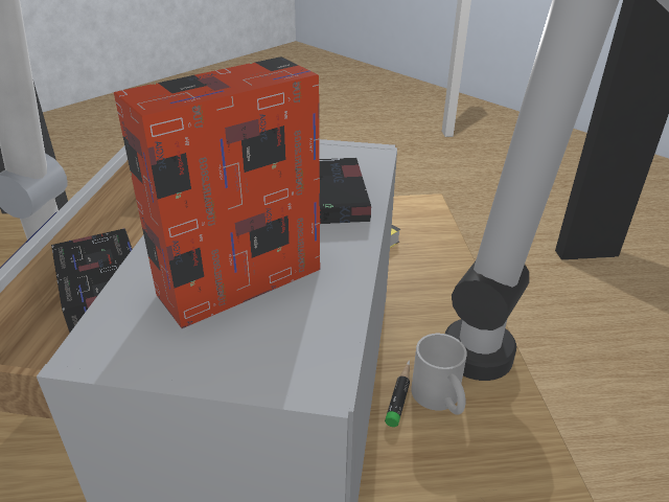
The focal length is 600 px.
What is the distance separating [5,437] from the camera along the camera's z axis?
76.9cm

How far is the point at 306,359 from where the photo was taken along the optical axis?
51.2 cm

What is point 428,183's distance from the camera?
2.868m

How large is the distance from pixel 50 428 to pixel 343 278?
0.464 meters

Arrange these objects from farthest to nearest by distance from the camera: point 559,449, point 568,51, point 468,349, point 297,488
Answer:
point 468,349, point 559,449, point 568,51, point 297,488

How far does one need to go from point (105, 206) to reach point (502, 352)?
0.581m

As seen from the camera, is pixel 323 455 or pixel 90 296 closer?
pixel 323 455

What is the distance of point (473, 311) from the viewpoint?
799 mm

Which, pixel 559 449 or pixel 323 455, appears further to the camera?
pixel 559 449

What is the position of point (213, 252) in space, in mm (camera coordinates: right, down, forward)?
(-104, 1, 519)

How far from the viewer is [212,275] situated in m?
0.531

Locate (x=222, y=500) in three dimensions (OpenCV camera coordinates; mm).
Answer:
(-104, 230, 556)

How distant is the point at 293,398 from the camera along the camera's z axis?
47.6 centimetres

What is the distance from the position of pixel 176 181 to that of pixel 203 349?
0.491 feet

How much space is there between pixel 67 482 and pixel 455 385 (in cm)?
48.4

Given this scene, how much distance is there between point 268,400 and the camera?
1.557 ft

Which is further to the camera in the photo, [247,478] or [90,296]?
[90,296]

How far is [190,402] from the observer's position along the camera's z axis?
480 mm

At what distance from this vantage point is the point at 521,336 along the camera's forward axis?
2.022 m

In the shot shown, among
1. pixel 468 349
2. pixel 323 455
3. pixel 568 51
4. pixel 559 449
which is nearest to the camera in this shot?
pixel 323 455

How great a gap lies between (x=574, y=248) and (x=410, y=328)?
1.628 m

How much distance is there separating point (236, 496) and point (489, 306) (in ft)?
1.315

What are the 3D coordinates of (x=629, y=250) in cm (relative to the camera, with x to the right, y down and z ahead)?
(119.3, -0.2, 243.4)
